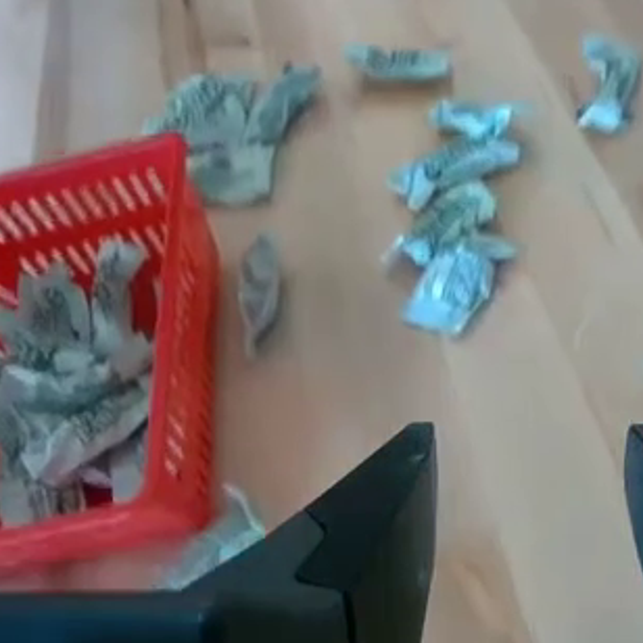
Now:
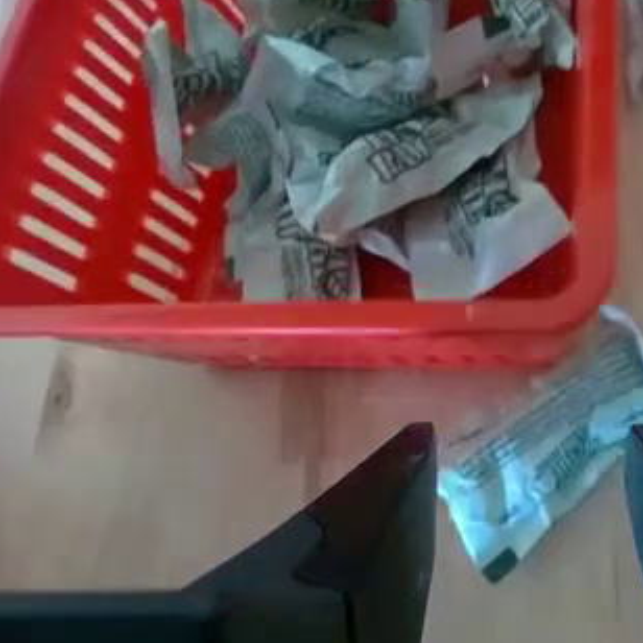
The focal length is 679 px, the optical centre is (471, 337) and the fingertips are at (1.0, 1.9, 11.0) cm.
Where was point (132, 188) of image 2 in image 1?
out of view
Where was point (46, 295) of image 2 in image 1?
out of view
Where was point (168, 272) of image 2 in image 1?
out of view
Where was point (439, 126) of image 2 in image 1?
[124, 399]
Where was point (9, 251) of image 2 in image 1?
out of view
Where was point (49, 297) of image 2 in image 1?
out of view
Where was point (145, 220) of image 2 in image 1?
out of view
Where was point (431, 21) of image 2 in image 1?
[118, 335]
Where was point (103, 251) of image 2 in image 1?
out of view
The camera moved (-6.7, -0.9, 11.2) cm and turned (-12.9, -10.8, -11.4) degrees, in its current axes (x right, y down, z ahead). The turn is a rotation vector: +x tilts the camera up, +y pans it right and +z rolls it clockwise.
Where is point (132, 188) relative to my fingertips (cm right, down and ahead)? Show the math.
Match in image 1: out of view, so can't triangulate
Estimated depth ~ 14.4 cm
Right of the camera = (x - centre x) * depth / focal length = (132 - 471) * 14.4 / 679 = -7.2 cm
Down from the camera = (y - centre y) * depth / focal length = (188 - 337) * 14.4 / 679 = -3.2 cm
From the fingertips = (right, down, depth) - fingertips = (-7.2, -3.2, 14.4) - (1.0, 1.9, 11.0) = (-8.2, -5.1, 3.4) cm
Between the fingers? no
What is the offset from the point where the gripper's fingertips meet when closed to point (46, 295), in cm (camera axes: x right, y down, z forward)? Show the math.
Match in image 1: out of view, so can't triangulate
Estimated depth ~ 12.4 cm
Right of the camera = (x - centre x) * depth / focal length = (46 - 471) * 12.4 / 679 = -7.8 cm
Down from the camera = (y - centre y) * depth / focal length = (295 - 337) * 12.4 / 679 = -0.8 cm
From the fingertips = (right, down, depth) - fingertips = (-7.8, -0.8, 12.4) - (1.0, 1.9, 11.0) = (-8.8, -2.7, 1.4) cm
Between the fingers? no
